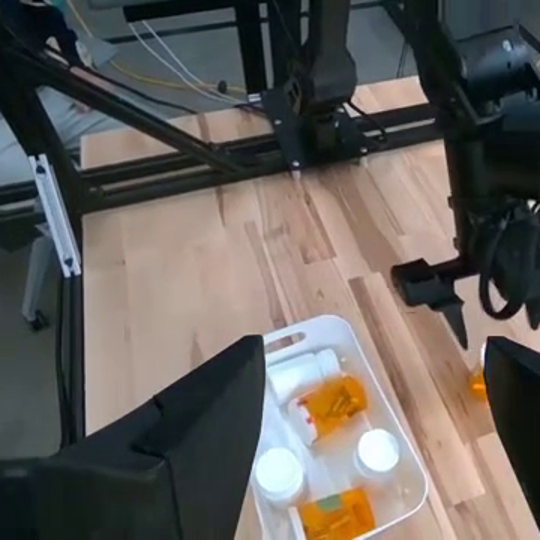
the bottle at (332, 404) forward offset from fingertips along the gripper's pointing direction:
12 inches
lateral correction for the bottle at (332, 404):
left
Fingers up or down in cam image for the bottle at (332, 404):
down
